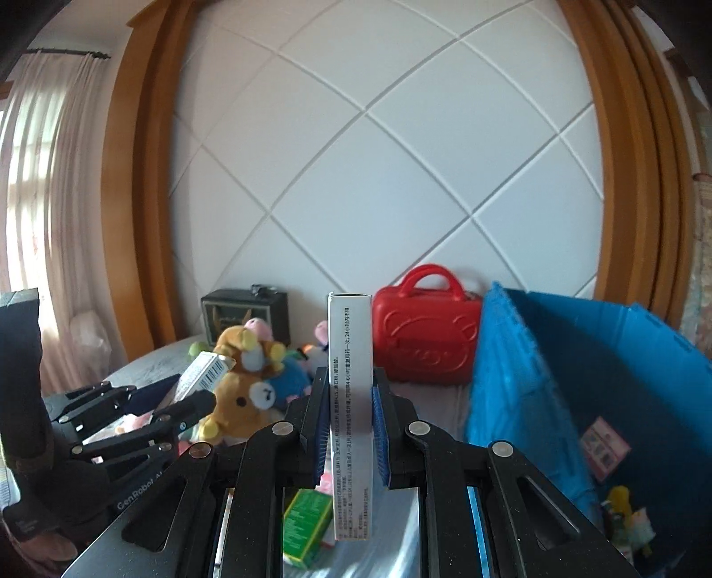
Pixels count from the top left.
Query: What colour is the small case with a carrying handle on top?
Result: Red
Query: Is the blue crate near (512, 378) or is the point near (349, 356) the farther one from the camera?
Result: blue crate
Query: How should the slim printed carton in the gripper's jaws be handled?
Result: Grip it gently by its sides and keep it steady so the thin carton isn't crushed.
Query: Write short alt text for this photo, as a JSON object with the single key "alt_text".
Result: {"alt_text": "A black robotic gripper holds up a slim carton in a room with toys and containers, while a second gripper is visible at the left."}
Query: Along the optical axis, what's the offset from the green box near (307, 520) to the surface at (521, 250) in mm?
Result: 375
